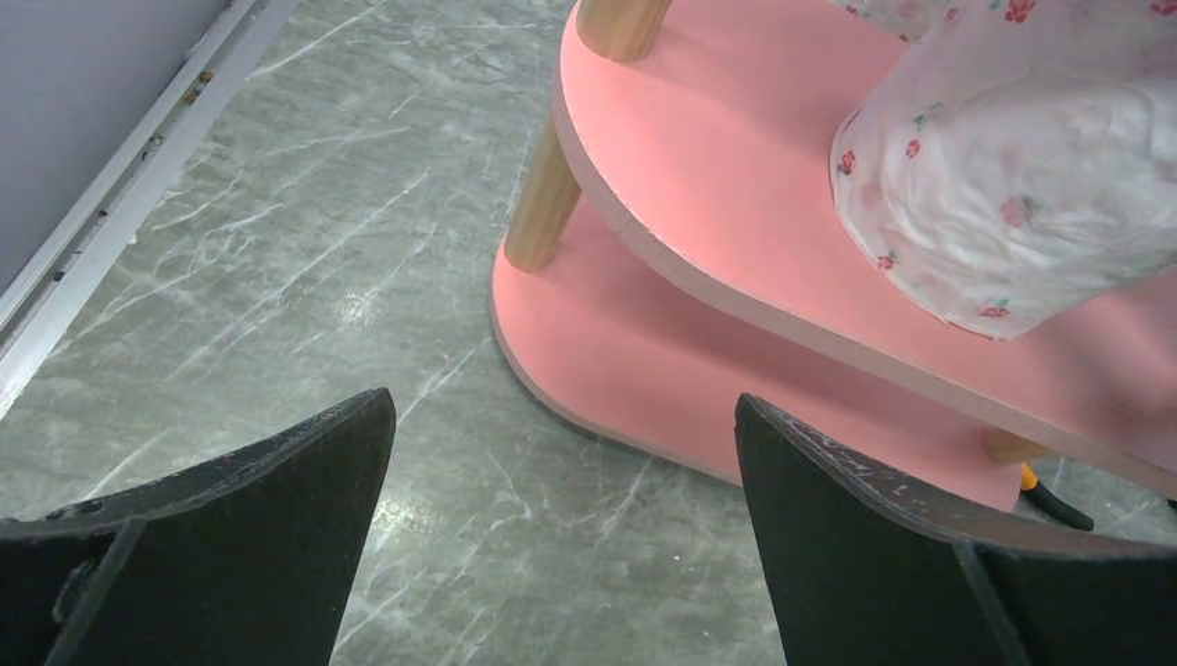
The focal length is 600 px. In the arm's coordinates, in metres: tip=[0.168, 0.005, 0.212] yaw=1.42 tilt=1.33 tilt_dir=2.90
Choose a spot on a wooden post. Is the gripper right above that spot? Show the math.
Wooden post: at (550, 194)
Spot straight below the gripper: (454, 514)
Gap right in the picture ≈ 0.021 m
Gap up in the picture ≈ 0.144 m
Picture right, in the arm's axes = (cos(yaw), sin(yaw)) = (cos(1.42), sin(1.42)) = (0.150, 0.989)
Picture up, in the arm's axes = (-sin(yaw), cos(yaw)) = (-0.989, 0.150)
Move = gap right · picture right + gap up · picture up = 0.021 · (0.150, 0.989) + 0.144 · (-0.989, 0.150) = (-0.139, 0.042) m
Target = tip + move = (0.168, 0.005) + (-0.139, 0.042) = (0.029, 0.047) m
Length of the move = √((-0.139)² + 0.042²) = 0.145 m
Lined up (within 0.02 m)? 0.145 ≥ 0.02, so no
